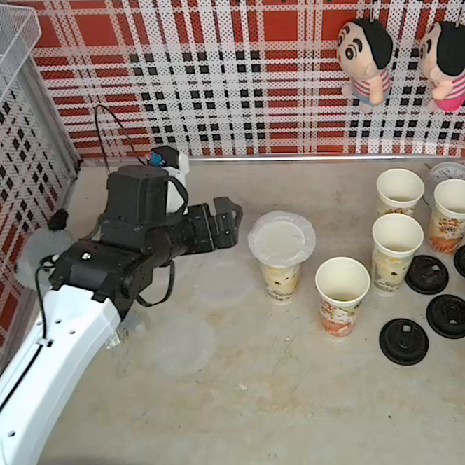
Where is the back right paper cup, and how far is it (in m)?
(456, 200), 0.978 m
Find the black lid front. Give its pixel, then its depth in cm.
(405, 342), 92.4 cm
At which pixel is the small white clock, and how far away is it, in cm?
(443, 171), 115.5 cm
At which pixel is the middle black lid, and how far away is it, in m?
(449, 317), 0.954 m
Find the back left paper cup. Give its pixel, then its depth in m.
(398, 188), 0.990 m
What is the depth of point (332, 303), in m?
0.819
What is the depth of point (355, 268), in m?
0.852
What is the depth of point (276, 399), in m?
0.876
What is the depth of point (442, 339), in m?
0.946
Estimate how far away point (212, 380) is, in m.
0.903
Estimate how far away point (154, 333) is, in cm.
96.1
